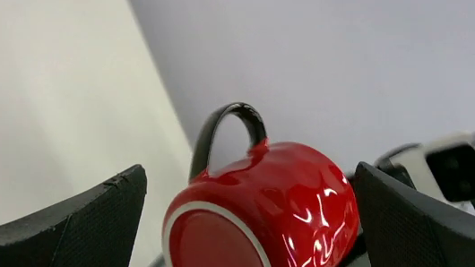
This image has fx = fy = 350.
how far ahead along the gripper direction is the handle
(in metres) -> About 0.069 meters.
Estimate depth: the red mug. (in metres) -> About 0.154 meters.
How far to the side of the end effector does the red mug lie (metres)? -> Right by 0.005 meters.
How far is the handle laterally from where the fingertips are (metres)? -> Left by 0.004 meters.
